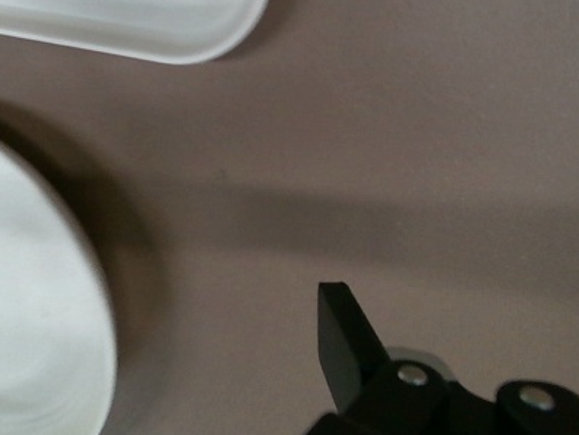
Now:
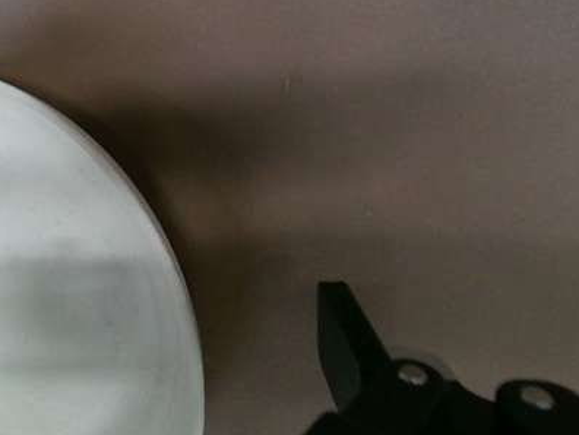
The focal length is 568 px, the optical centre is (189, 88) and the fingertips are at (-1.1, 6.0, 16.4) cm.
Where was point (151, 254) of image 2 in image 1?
[91, 278]
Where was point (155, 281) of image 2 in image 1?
[89, 293]
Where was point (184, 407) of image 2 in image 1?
[98, 381]
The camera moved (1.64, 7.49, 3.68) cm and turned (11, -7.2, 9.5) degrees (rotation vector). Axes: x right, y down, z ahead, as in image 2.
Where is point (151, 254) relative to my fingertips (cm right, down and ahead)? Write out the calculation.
In image 1: (91, 278)
Lens distortion: small
Without the rotation = (91, 278) rotated by (-11, 7.2, -9.5) degrees = (202, 415)
Disparity in y = 415 - 254 = 161 px
Pixels from centre = 415 - 88 = 327 px
Depth = (focal length * move down - pixels from centre * move ahead) / disparity = (568 * 7.49 - 327 * 3.68) / 161 = (4254.32 - 1203.36) / 161 = 3050.96 / 161 = 19.0 cm
Right of the camera = (x - centre x) * depth / focal length = (151 - 189) * 19.0 / 568 = -1.3 cm
Down from the camera = (y - centre y) * depth / focal length = (254 - 88) * 19.0 / 568 = 5.6 cm
Offset = (right, down, depth) - fingertips = (-1.3, 5.6, 19.0) - (-1.1, 6.0, 16.4) = (-0.2, -0.4, 2.6) cm
Between the fingers? no
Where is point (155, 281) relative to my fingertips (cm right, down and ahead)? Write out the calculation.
In image 1: (89, 293)
Lens distortion: small
Without the rotation = (89, 293) rotated by (-11, 7.2, -9.5) degrees = (203, 433)
Disparity in y = 433 - 281 = 152 px
Pixels from centre = 433 - 88 = 345 px
Depth = (focal length * move down - pixels from centre * move ahead) / disparity = (568 * 7.49 - 345 * 3.68) / 152 = (4254.32 - 1269.6) / 152 = 2984.72 / 152 = 19.6 cm
Right of the camera = (x - centre x) * depth / focal length = (155 - 189) * 19.6 / 568 = -1.2 cm
Down from the camera = (y - centre y) * depth / focal length = (281 - 88) * 19.6 / 568 = 6.7 cm
Offset = (right, down, depth) - fingertips = (-1.2, 6.7, 19.6) - (-1.1, 6.0, 16.4) = (-0.1, 0.7, 3.2) cm
Between the fingers? no
